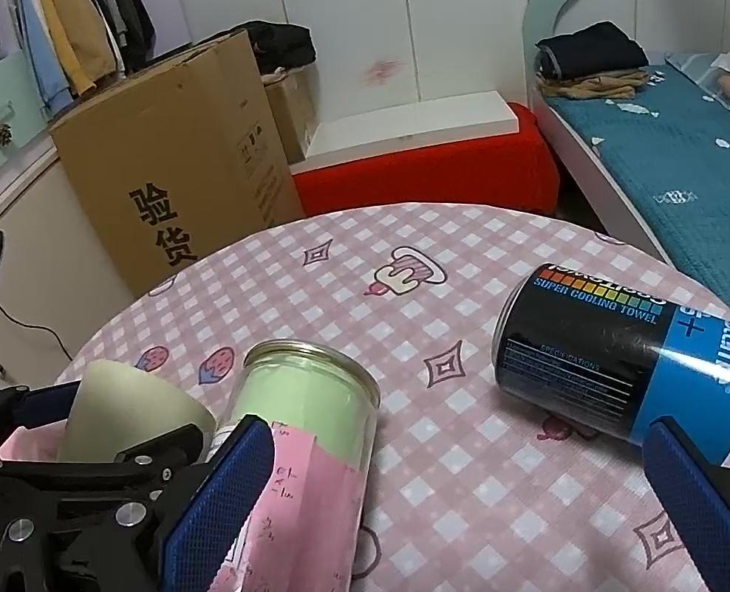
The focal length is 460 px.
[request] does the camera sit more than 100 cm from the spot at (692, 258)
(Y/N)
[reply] N
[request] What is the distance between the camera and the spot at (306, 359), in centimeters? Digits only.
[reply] 19.2
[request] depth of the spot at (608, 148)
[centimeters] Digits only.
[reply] 92.2
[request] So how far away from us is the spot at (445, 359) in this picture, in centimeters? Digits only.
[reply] 25.2
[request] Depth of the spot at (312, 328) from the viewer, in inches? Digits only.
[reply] 11.8
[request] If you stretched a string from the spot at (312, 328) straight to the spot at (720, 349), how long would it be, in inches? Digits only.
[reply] 9.3
